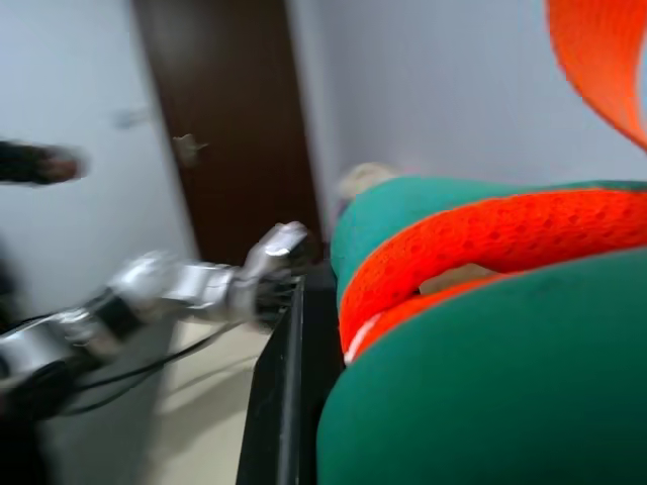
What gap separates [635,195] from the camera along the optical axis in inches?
2.49

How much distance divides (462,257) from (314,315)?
2.8 centimetres

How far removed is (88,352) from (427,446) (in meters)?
0.400

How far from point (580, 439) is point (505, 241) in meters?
0.029

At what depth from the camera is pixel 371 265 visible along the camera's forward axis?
2.61 inches

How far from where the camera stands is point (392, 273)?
0.215 feet

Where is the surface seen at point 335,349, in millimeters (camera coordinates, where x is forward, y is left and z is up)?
(68, -3, -18)

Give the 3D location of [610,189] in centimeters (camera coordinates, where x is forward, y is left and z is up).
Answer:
(6.4, -4.7, 0.8)

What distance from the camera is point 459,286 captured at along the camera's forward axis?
0.061 metres

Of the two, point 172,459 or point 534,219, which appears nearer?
point 534,219

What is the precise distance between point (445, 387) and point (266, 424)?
0.105 ft

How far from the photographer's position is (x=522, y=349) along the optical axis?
51 mm

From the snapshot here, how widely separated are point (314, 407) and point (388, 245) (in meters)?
0.029

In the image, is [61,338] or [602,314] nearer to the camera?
[602,314]

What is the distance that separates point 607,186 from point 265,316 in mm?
394

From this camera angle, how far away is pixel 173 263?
1.457 ft

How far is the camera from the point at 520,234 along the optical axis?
0.064 metres

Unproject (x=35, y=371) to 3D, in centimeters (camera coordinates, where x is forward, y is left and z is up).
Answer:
(33.8, 24.2, -11.1)

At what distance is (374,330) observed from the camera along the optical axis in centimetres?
6.6

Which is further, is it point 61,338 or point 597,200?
point 61,338

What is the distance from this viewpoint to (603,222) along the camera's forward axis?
63 millimetres
